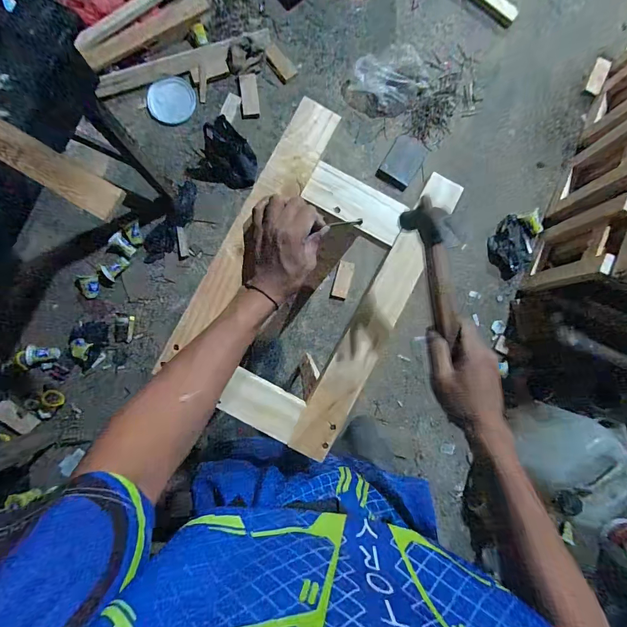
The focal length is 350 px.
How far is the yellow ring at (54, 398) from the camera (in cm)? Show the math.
Opposite edges: (40, 398), (65, 398)
Real span ≈ 9.8 cm
Apparent span = 65 - 40 = 25 px
Depth = focal length * real span / apparent span = 350 * 9.8 / 25 = 137.2 cm
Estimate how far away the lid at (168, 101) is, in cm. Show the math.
Opposite edges: (146, 101), (197, 101)
Real span ≈ 19.9 cm
Apparent span = 197 - 146 = 51 px
Depth = focal length * real span / apparent span = 350 * 19.9 / 51 = 136.6 cm
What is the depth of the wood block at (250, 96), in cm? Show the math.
Opposite edges: (247, 74), (251, 118)
Real span ≈ 17.7 cm
Apparent span = sqrt((251 - 247)^2 + (118 - 74)^2) = 44 px
Depth = focal length * real span / apparent span = 350 * 17.7 / 44 = 140.8 cm
